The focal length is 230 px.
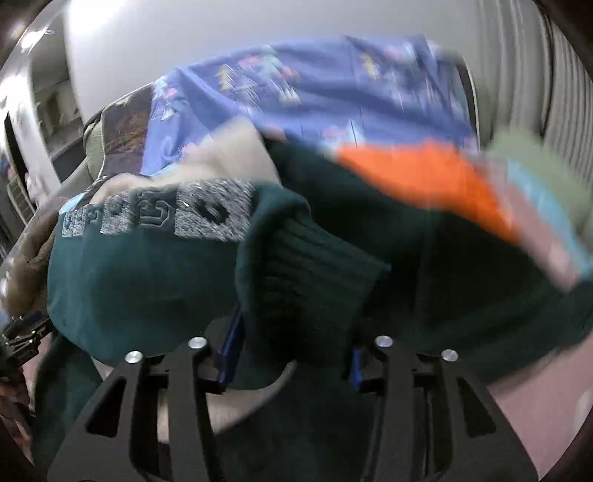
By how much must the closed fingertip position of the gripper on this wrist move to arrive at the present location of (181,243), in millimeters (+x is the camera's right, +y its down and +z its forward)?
(-75, -36, 5)

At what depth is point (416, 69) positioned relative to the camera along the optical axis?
657mm

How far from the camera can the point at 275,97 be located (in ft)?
2.597

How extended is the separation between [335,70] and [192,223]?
0.937 m

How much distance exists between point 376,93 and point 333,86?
17.8 cm

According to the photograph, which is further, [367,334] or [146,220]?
[146,220]

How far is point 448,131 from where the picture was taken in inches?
28.58

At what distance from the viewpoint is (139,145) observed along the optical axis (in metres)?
0.923

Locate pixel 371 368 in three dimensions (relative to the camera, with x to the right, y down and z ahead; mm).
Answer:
(26, 43, 67)

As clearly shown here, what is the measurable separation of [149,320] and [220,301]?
6.4cm

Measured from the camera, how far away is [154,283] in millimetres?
134

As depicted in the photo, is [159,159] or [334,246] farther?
[159,159]

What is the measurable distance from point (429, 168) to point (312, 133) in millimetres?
616

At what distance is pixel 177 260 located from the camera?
13.3cm

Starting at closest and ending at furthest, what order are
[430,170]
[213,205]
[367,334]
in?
[367,334] → [213,205] → [430,170]

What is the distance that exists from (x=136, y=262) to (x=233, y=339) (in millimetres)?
108

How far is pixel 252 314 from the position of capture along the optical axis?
0.094 meters

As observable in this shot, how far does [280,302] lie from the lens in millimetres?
100

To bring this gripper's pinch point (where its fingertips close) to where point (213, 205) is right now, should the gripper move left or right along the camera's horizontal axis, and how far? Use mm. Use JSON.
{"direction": "left", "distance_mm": 50}

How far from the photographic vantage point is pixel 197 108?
83.3 centimetres

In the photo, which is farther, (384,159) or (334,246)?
(384,159)

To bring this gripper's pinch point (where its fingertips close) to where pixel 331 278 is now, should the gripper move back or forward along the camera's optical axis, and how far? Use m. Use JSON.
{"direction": "back", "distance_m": 0.035}

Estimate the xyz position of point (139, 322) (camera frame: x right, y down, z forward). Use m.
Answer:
(-0.117, 0.059, 0.134)

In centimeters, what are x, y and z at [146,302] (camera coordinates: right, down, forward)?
(-10.7, 4.3, 13.5)

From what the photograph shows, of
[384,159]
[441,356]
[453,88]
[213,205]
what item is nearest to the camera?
[441,356]

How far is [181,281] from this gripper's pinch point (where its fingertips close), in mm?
75

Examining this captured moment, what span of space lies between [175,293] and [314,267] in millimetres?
97
